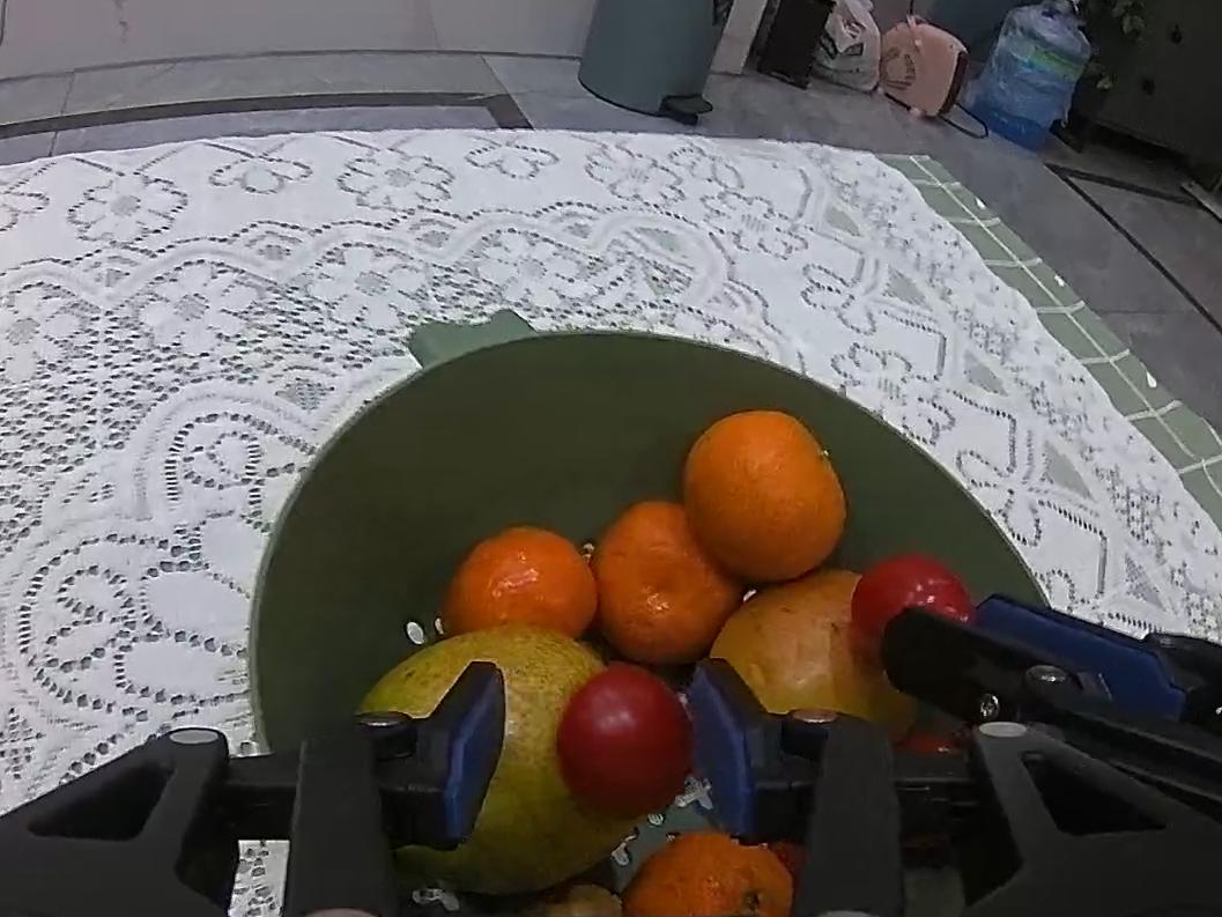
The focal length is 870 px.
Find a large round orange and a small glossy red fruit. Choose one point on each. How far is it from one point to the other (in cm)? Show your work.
Large round orange: at (763, 495), depth: about 22.4 cm
Small glossy red fruit: at (623, 737), depth: about 16.3 cm
Difference across the image: about 6.0 cm
Depth difference = 22.4 - 16.3 = 6.1 cm
Straight-line distance = sqrt(difference across the image^2 + depth difference^2) = sqrt(6.0^2 + 6.1^2) = 8.6 cm
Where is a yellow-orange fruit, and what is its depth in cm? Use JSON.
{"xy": [793, 648], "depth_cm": 21.4}
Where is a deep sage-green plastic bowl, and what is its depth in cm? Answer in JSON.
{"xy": [384, 501], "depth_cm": 20.8}
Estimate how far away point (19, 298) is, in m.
0.30
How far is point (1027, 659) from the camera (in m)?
0.14
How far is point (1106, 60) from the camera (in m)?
2.10
